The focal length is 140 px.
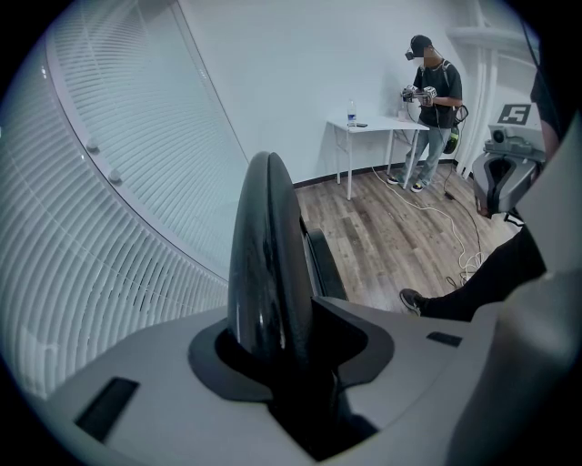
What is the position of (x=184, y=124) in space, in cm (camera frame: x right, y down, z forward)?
(-51.9, -53.0, 46.5)

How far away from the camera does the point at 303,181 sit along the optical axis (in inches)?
69.34

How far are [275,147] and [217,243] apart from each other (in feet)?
4.108

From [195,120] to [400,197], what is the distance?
196.8 cm

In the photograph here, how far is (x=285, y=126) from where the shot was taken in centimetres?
120.6

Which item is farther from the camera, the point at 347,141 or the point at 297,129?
the point at 297,129

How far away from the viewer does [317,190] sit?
67.84 inches

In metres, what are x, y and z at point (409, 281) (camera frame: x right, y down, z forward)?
(0.890, 0.368, 0.802)

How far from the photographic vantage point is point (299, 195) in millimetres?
1759

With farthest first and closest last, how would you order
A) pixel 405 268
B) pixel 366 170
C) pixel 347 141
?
pixel 366 170 > pixel 347 141 > pixel 405 268

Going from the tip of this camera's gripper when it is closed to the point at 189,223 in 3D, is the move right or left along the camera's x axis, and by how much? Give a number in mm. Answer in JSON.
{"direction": "left", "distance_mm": 406}

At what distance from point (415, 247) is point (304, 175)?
1.458 meters

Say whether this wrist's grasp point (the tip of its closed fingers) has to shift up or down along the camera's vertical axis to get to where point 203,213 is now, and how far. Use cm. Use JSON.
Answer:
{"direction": "up", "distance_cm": 14.0}

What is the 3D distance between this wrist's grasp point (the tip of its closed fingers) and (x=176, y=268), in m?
0.473

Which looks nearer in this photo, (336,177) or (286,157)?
(286,157)

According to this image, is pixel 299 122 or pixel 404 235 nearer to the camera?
pixel 404 235

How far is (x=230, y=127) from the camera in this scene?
0.989 meters

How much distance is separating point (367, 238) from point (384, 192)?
737 millimetres

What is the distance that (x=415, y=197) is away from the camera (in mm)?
1250

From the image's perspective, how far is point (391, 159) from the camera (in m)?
1.471

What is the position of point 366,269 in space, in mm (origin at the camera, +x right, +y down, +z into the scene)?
(587, 290, 967)

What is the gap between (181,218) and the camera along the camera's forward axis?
0.433m

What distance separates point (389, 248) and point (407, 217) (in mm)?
452

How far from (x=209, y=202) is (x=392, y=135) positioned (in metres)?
2.054

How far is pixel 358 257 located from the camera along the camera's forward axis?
41.22 inches

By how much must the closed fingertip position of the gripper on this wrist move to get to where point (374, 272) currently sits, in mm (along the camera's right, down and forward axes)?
(634, 254, 823)

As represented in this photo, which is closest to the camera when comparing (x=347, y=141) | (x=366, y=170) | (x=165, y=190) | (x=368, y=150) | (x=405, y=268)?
(x=165, y=190)
